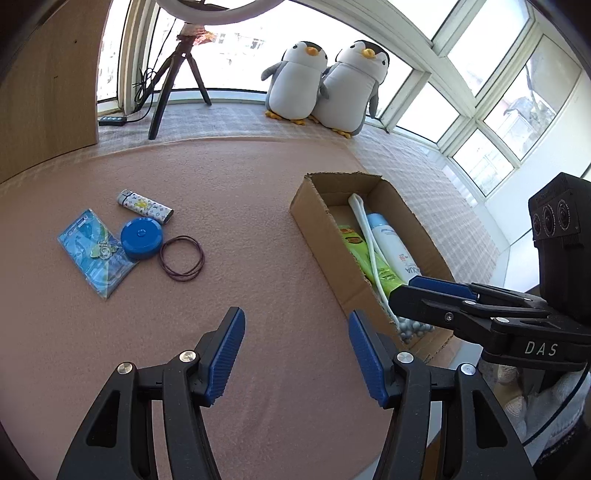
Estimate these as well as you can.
sensor-to-point 108,250 distance	179 mm
sensor-to-point 189,75 distance	360 mm
sensor-to-point 214,346 distance	80 mm
